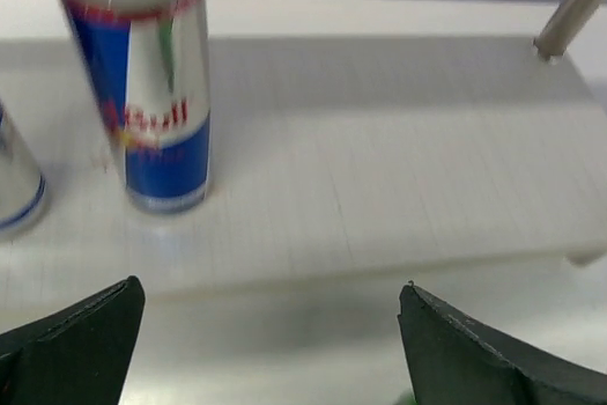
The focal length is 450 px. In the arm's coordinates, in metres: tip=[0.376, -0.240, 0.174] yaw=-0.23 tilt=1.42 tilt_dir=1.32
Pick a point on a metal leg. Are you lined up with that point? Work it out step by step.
Metal leg: at (562, 36)
Spot straight below the gripper: (241, 393)
Gap right in the picture ≈ 0.233 m
Gap up in the picture ≈ 0.261 m
Picture right, in the arm's axes = (cos(yaw), sin(yaw)) = (cos(-0.23), sin(-0.23)) = (0.974, -0.228)
Picture up, in the arm's axes = (-sin(yaw), cos(yaw)) = (0.228, 0.974)
Move = gap right × picture right + gap up × picture up = 0.233 × (0.974, -0.228) + 0.261 × (0.228, 0.974) = (0.286, 0.201) m
Goal = tip + move = (0.376, -0.240) + (0.286, 0.201) = (0.662, -0.039) m
Length of the move = √(0.286² + 0.201²) = 0.350 m
Lined up (within 0.02 m)? 0.350 ≥ 0.02, so no
